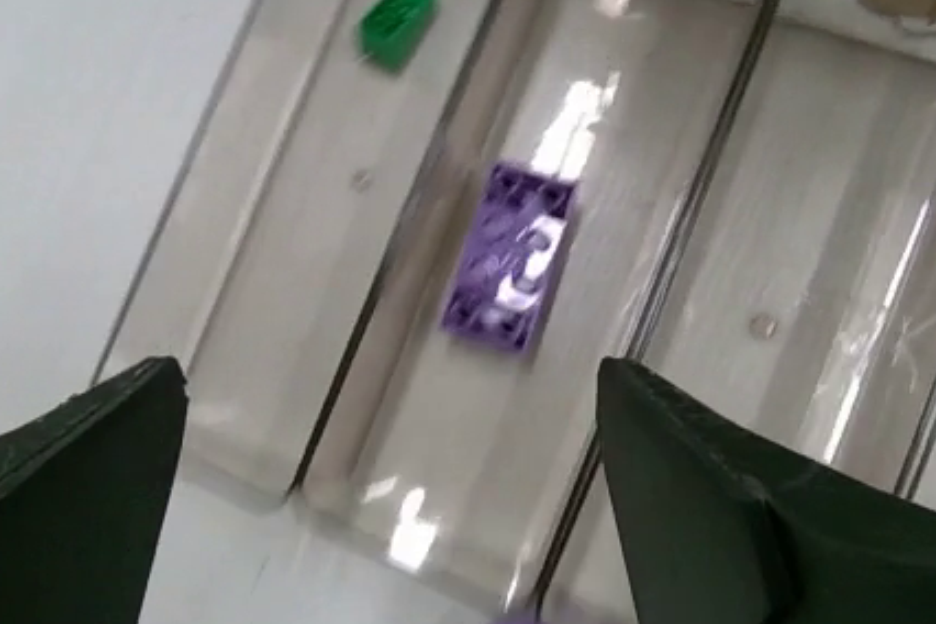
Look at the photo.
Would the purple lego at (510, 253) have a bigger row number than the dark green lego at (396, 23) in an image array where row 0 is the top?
yes

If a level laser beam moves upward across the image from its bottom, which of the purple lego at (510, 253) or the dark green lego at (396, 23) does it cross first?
the purple lego

